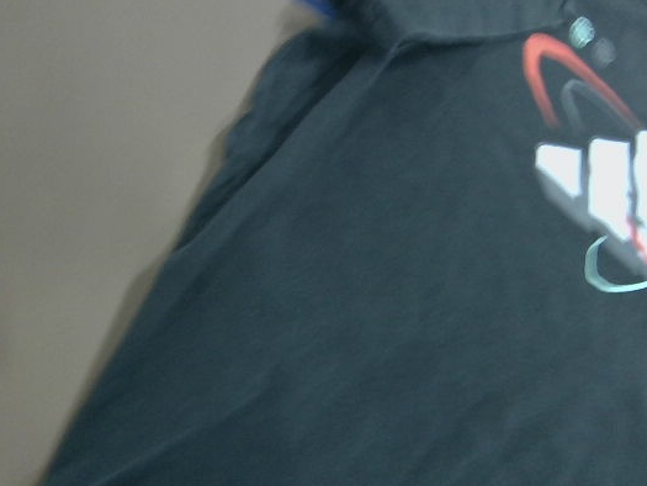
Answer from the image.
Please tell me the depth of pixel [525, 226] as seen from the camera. 13.8 in
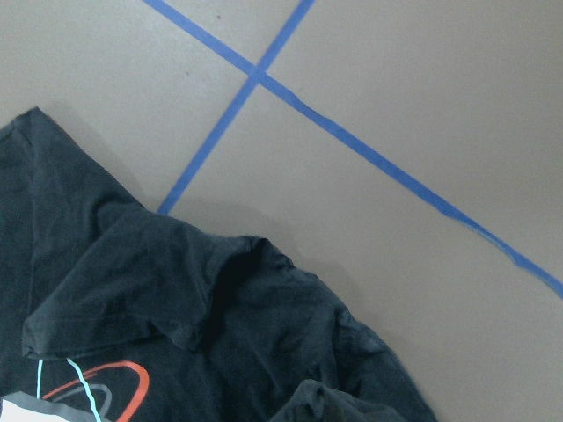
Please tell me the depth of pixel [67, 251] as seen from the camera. 13.5 in
